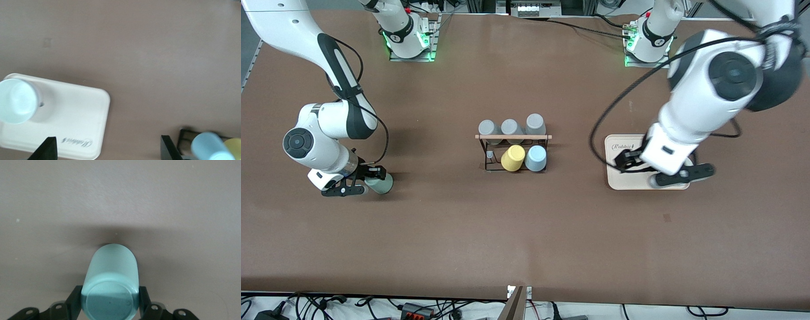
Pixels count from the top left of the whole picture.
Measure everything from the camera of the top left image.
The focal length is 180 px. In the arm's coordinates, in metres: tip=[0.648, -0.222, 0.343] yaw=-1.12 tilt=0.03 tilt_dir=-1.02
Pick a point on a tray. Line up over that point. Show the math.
Tray: at (83, 111)
Going straight down, the gripper lands at: (114, 84)
Gap right in the image ≈ -0.093 m
Gap up in the image ≈ -0.080 m
Image right, in the arm's axes = (cos(yaw), sin(yaw)) = (cos(-1.12), sin(-1.12)) = (0.436, -0.900)
Image up, in the arm's axes = (-sin(yaw), cos(yaw)) = (0.900, 0.436)
Move = gap right × image right + gap up × image up = -0.093 × (0.436, -0.900) + (-0.080) × (0.900, 0.436) = (-0.113, 0.049) m
Target = tip + move = (0.648, -0.222) + (-0.113, 0.049) = (0.535, -0.173) m
Distance to move = √((-0.113)² + 0.049²) = 0.123 m
Lined up already (within 0.02 m)? 0.123 ≥ 0.02, so no
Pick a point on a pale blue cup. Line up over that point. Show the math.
Pale blue cup: at (13, 100)
Going straight down, the gripper lands at: (114, 84)
Gap right in the image ≈ -0.288 m
Gap up in the image ≈ -0.039 m
Image right, in the arm's axes = (cos(yaw), sin(yaw)) = (cos(-1.12), sin(-1.12)) = (0.436, -0.900)
Image up, in the arm's axes = (-sin(yaw), cos(yaw)) = (0.900, 0.436)
Move = gap right × image right + gap up × image up = -0.288 × (0.436, -0.900) + (-0.039) × (0.900, 0.436) = (-0.161, 0.242) m
Target = tip + move = (0.648, -0.222) + (-0.161, 0.242) = (0.487, 0.020) m
Distance to move = √((-0.161)² + 0.242²) = 0.291 m
Lined up already (within 0.02 m)? 0.291 ≥ 0.02, so no
